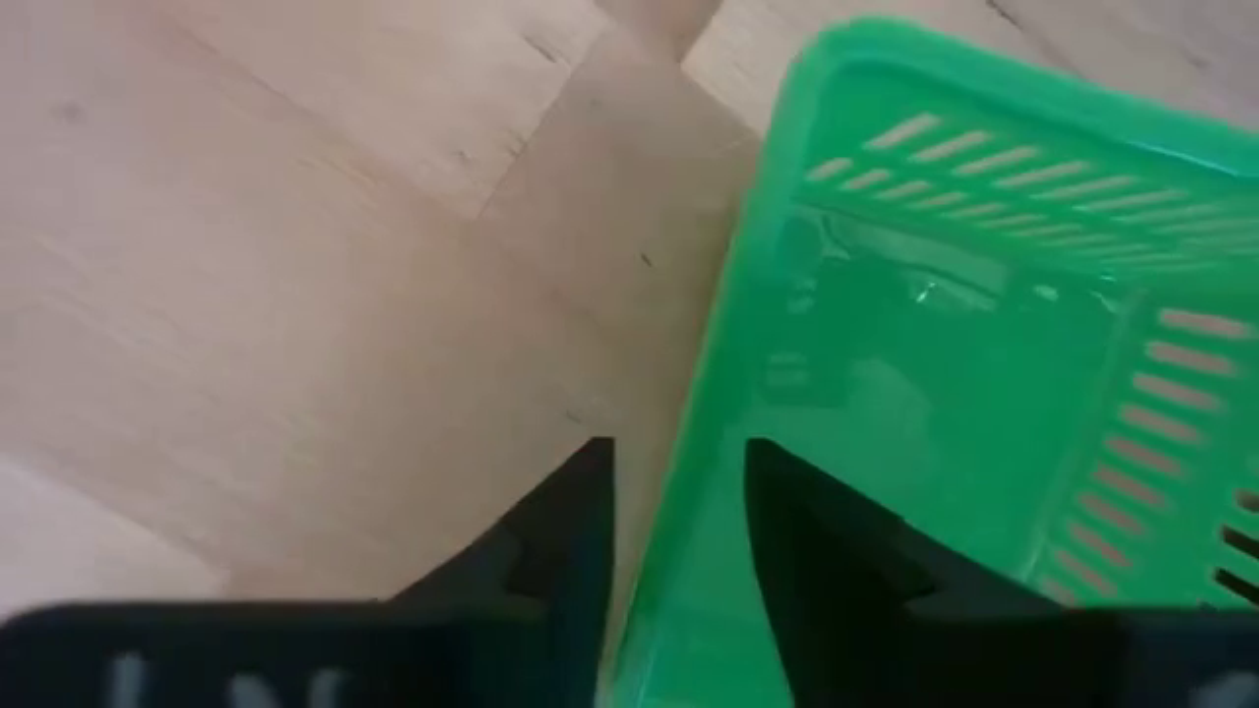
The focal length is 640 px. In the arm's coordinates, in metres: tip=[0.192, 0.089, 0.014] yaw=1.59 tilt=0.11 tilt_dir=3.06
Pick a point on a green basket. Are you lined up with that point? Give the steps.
Green basket: at (986, 315)
Where the gripper would land: (683, 418)
Error right in the picture ≈ 0.070 m
Error up in the picture ≈ 0.018 m
Picture right, in the arm's axes = (cos(yaw), sin(yaw)) = (cos(1.59), sin(1.59)) = (-0.019, 1.000)
Picture up, in the arm's axes = (-sin(yaw), cos(yaw)) = (-1.000, -0.019)
Move = error right · picture right + error up · picture up = 0.070 · (-0.019, 1.000) + 0.018 · (-1.000, -0.019) = (-0.019, 0.070) m
Target = tip + move = (0.192, 0.089) + (-0.019, 0.070) = (0.173, 0.159) m
Distance to move = √((-0.019)² + 0.070²) = 0.073 m
Lined up (within 0.02 m)? 0.073 ≥ 0.02, so no
